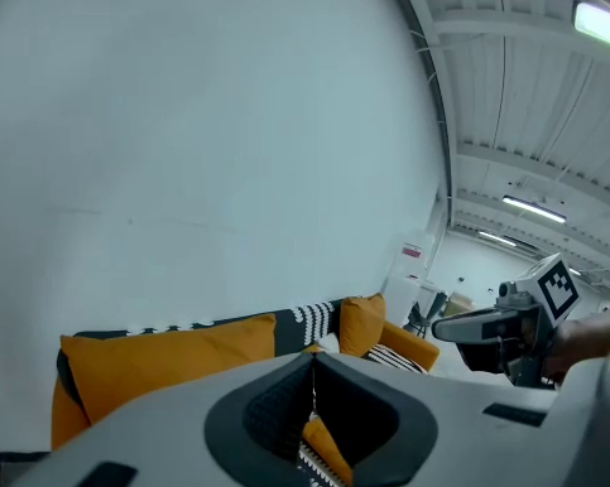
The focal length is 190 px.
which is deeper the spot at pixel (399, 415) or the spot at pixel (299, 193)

the spot at pixel (299, 193)

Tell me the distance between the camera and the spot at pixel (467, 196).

~3.263 metres

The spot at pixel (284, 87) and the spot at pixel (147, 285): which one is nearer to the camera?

the spot at pixel (147, 285)

